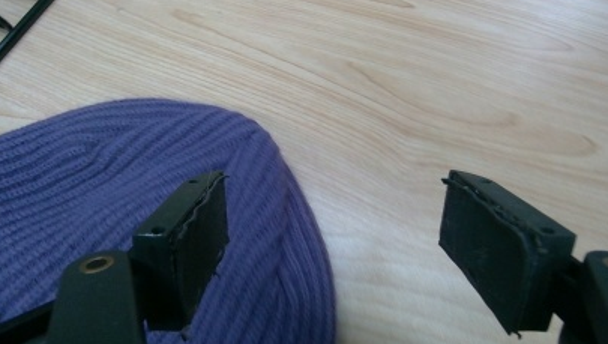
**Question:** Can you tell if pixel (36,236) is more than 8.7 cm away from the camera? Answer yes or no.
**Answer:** Yes

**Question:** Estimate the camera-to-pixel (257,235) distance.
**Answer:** 13.1 cm

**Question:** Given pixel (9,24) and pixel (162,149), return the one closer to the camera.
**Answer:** Pixel (162,149)

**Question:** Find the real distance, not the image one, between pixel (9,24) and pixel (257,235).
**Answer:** 20.8 cm

